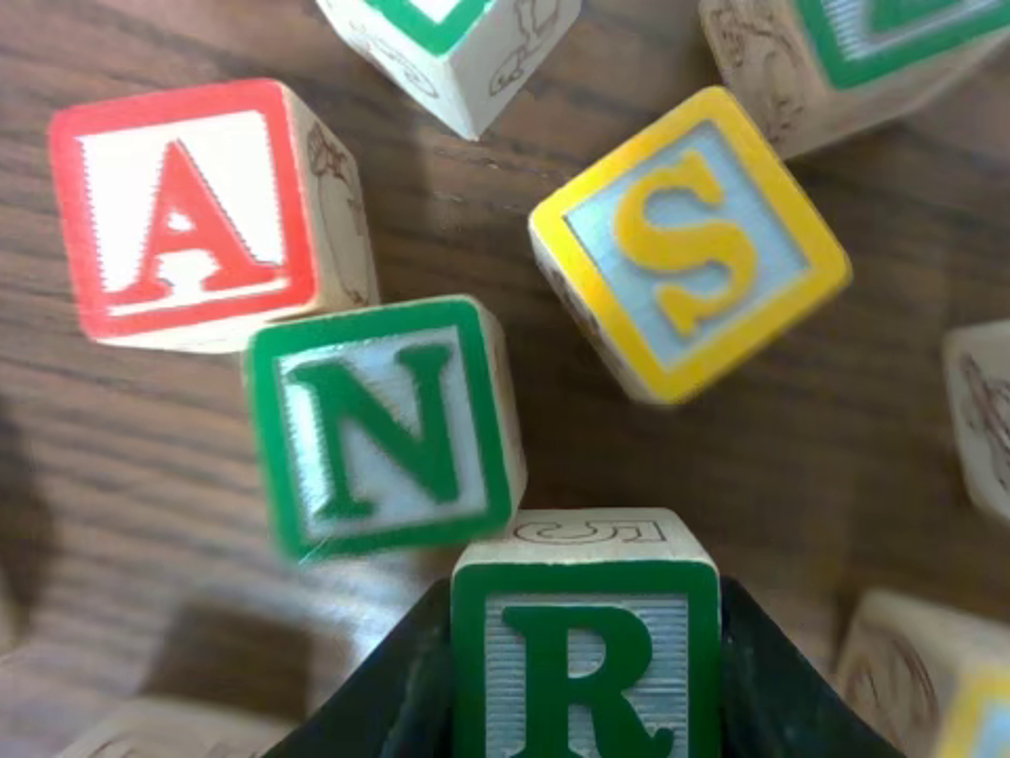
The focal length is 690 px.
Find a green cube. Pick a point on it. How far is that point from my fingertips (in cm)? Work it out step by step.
Where the fingertips would meet: pixel (566, 621), depth ≈ 9.5 cm
Green cube: pixel (384, 407), depth ≈ 8.3 cm
Ahead = object depth - fingertip depth = 8.3 - 9.5 = -1.2 cm
Right of the fingertips ≈ -2.2 cm
Down from the fingertips ≈ -3.0 cm
Straight-line distance = √(ahead² + right² + down²) = √((-1.2)² + (-2.2)² + (-3.0)²) = 3.9 cm
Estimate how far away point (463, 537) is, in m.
0.083
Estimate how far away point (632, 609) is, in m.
0.075
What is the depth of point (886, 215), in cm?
11.5
